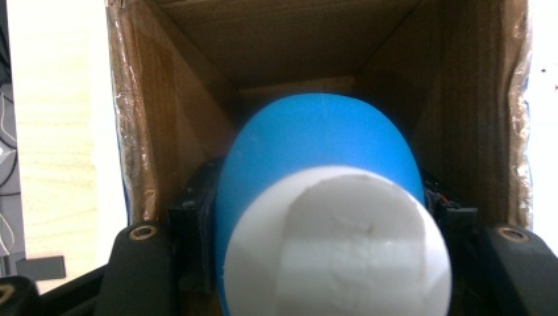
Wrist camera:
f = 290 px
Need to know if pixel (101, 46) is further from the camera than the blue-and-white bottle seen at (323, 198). Yes.
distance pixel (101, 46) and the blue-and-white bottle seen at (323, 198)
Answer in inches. Straight line: 10.9 in.
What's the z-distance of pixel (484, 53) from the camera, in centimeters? 7.7 cm.
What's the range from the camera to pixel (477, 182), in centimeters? It's roughly 7.3 cm from the lens.
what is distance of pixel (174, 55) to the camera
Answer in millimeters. Looks like 85 mm.
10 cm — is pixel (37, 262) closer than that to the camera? No.
